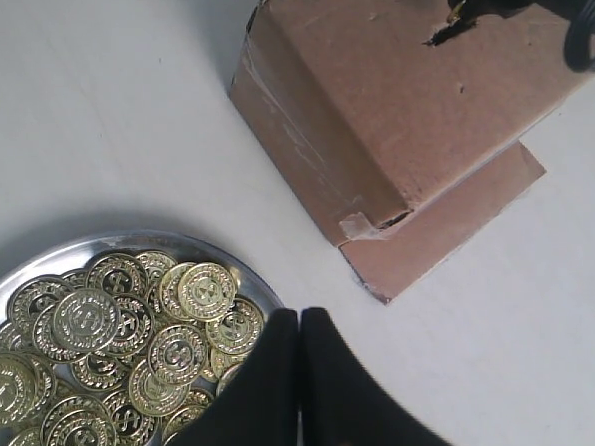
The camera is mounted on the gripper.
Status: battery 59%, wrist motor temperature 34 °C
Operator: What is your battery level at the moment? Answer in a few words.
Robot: 59% battery
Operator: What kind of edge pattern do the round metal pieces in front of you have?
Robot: A ring of small raised dots
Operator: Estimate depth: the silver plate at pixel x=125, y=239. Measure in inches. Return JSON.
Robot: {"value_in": 11.3}
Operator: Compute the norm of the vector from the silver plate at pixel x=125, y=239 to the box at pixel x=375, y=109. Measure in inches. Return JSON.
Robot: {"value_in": 6.3}
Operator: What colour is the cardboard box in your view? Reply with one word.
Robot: Brown
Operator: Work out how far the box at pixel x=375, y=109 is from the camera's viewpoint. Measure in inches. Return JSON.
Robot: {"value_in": 9.7}
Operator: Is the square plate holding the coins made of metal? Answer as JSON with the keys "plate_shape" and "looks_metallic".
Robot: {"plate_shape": "round, not square", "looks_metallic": true}
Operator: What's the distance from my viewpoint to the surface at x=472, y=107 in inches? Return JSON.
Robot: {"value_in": 10.5}
